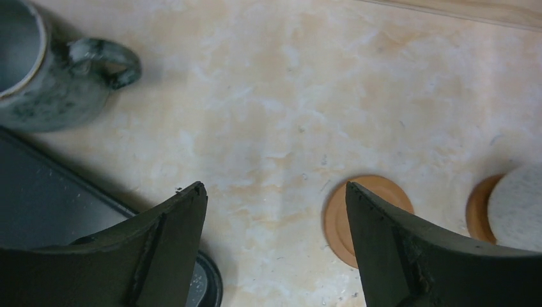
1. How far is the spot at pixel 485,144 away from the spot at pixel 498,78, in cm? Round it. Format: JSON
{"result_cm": 8}
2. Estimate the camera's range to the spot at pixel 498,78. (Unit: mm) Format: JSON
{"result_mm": 299}
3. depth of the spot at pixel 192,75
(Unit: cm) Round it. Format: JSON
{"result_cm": 27}
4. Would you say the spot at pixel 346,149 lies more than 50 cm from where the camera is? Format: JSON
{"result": false}
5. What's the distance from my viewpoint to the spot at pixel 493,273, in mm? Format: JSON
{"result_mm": 49}
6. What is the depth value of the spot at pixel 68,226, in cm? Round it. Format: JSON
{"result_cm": 25}
